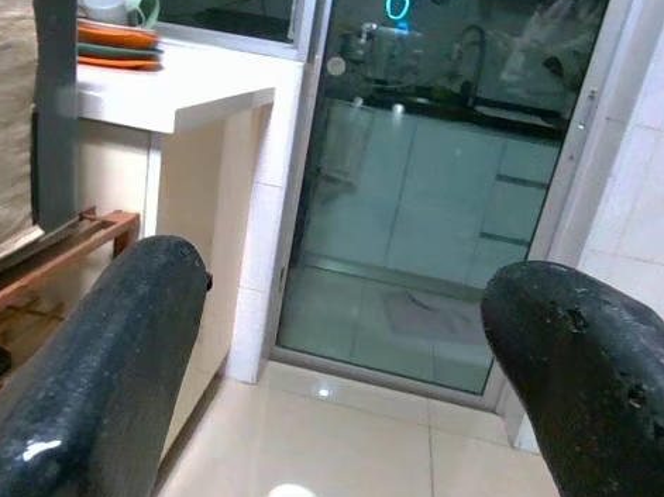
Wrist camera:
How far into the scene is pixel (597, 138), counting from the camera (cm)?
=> 113.7
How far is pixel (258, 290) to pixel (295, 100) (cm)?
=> 42.2
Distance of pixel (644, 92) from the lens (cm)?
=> 105.7
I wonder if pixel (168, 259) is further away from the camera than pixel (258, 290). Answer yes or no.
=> no
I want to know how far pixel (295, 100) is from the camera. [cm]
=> 115.1
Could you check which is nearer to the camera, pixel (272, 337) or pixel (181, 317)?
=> pixel (181, 317)
